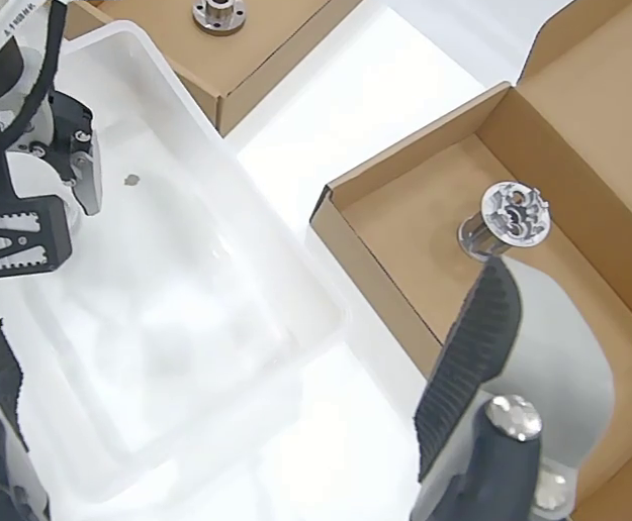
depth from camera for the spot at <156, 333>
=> Approx. 381 mm.
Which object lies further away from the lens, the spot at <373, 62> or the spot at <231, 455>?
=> The spot at <373, 62>.
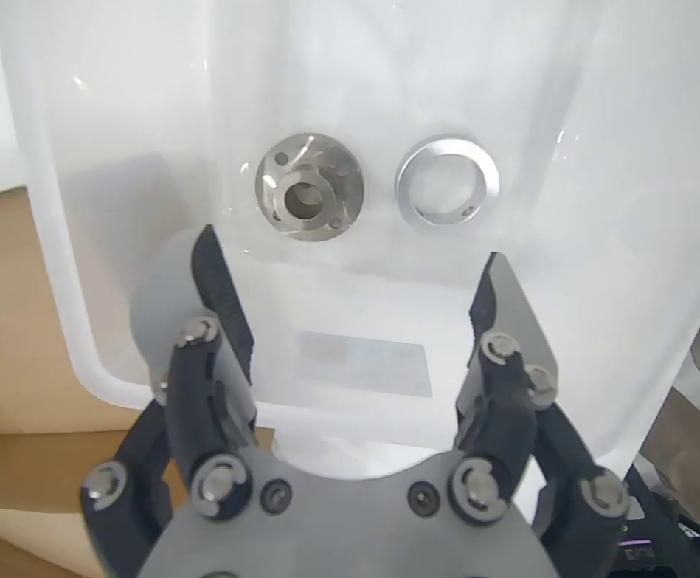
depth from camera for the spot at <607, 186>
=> Approx. 181 mm.
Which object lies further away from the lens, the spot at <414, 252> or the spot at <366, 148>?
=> The spot at <414, 252>.
